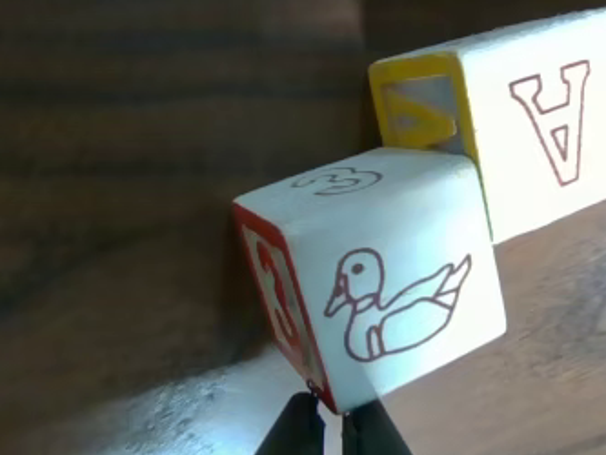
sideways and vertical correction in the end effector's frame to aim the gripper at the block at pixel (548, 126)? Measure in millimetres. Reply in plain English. Shift 33mm to the right and 46mm up.
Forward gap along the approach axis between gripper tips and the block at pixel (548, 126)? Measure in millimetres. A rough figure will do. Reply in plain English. Looks like 14mm.
